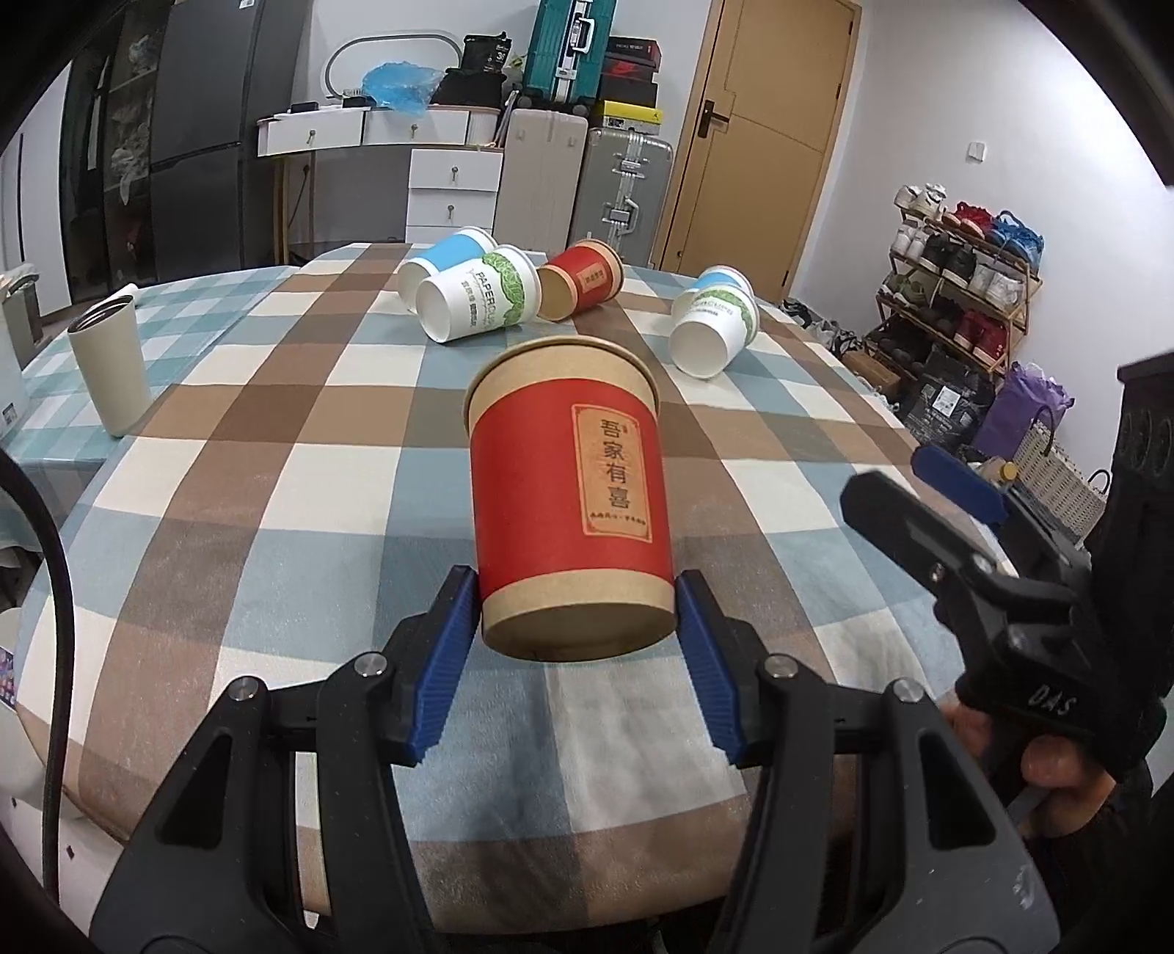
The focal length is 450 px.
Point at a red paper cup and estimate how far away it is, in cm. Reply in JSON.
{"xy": [569, 492], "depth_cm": 12.3}
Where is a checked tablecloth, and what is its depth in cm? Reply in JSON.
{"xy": [294, 470], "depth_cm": 22.6}
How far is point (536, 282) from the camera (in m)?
0.372
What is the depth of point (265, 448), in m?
0.236
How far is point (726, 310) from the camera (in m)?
0.382
